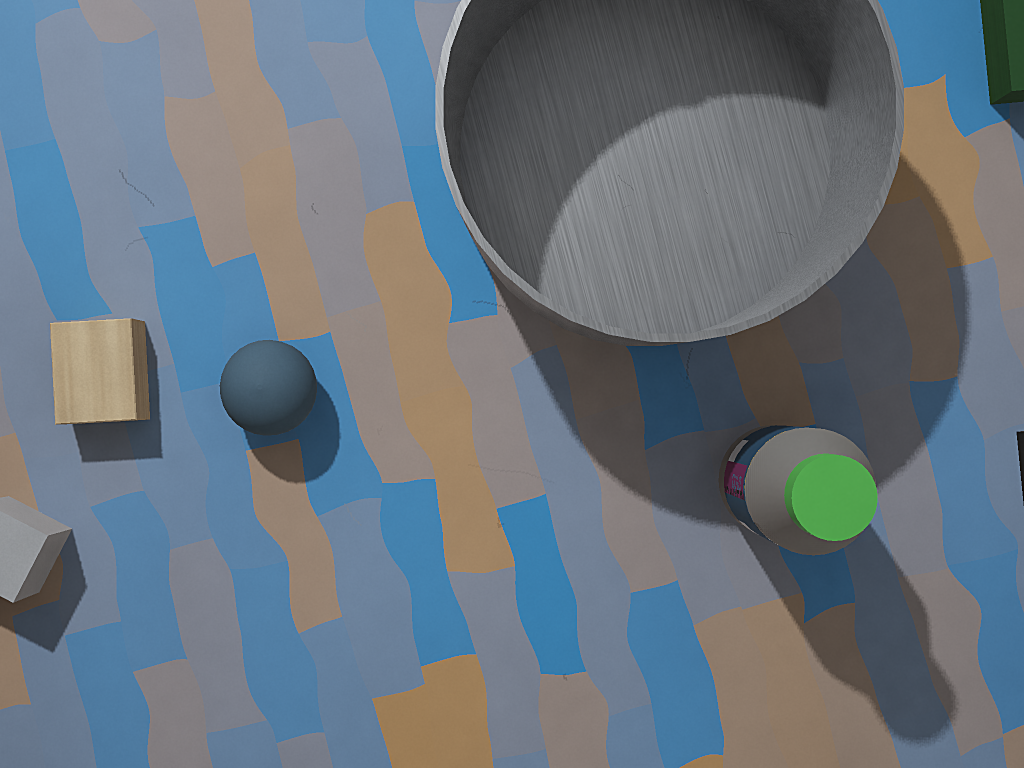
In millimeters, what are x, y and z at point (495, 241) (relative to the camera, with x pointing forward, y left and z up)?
(581, 7, 61)

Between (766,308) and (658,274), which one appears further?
(658,274)

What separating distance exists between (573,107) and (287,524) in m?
0.217

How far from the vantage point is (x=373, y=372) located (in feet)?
1.917

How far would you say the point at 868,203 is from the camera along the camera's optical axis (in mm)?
501

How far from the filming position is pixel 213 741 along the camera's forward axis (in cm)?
58.2

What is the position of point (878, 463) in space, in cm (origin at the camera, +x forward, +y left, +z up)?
(58.4, -15.8, -3.4)

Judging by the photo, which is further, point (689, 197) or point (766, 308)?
point (689, 197)

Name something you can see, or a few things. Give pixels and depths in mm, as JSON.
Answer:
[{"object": "bottle", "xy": [799, 487], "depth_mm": 474}]

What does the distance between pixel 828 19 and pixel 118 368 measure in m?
0.320

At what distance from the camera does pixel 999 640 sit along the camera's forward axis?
583mm

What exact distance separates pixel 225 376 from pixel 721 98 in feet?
0.788

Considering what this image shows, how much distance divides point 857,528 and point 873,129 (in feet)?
0.509

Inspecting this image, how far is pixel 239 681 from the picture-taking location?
582mm

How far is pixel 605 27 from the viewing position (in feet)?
1.911

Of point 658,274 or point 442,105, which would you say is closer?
point 442,105

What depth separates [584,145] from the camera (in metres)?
0.582

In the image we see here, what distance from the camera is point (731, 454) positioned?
0.567 m
